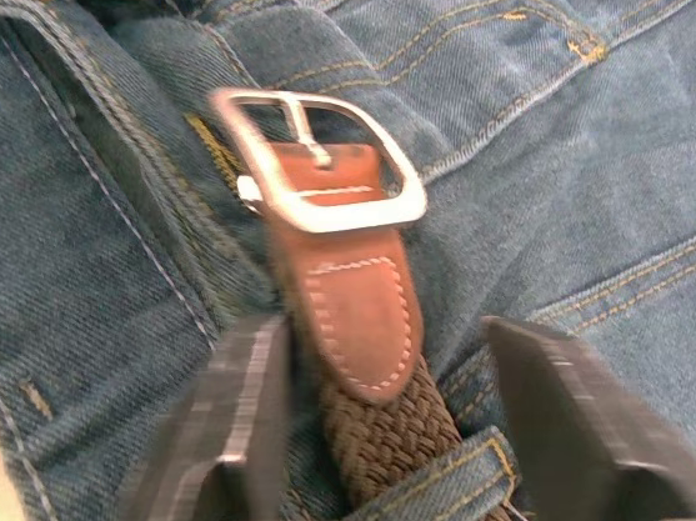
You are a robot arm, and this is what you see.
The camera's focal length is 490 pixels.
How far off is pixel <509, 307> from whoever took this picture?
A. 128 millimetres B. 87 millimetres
A
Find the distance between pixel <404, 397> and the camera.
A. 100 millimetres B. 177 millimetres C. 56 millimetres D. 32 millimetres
A
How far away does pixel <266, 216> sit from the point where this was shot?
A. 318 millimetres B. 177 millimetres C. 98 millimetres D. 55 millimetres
C
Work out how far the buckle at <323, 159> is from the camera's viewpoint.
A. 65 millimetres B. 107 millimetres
B
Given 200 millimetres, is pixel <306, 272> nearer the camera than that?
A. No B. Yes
B
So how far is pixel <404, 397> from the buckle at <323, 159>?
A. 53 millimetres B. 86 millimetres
A
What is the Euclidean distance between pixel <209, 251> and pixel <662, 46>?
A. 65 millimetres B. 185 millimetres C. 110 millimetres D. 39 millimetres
B
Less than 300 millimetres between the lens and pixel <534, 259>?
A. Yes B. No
A
